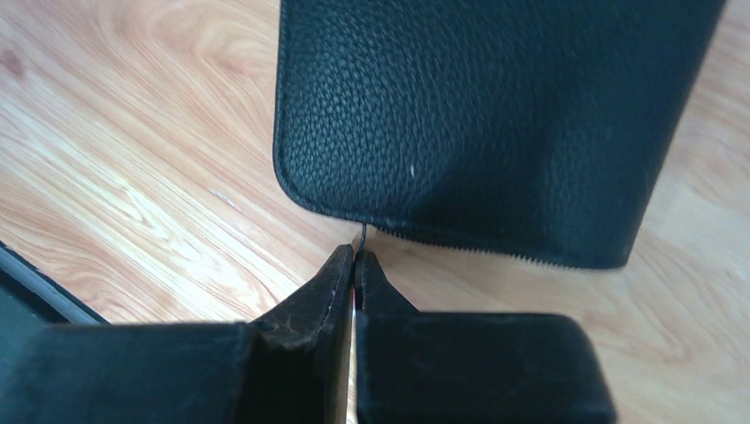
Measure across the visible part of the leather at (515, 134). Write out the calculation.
Real size ≈ 12.3 cm
Opposite edges: (274, 134), (672, 134)
Size in pixels = 672 - 274 = 398 px
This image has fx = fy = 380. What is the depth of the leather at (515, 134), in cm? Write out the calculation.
Depth = focal length * real size / size in pixels = 380 * 12.3 / 398 = 11.7 cm
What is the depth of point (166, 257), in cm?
18.9
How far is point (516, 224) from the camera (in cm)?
11.7
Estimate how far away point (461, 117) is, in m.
0.114
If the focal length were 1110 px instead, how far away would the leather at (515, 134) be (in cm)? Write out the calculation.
Depth = focal length * real size / size in pixels = 1110 * 12.3 / 398 = 34.3 cm
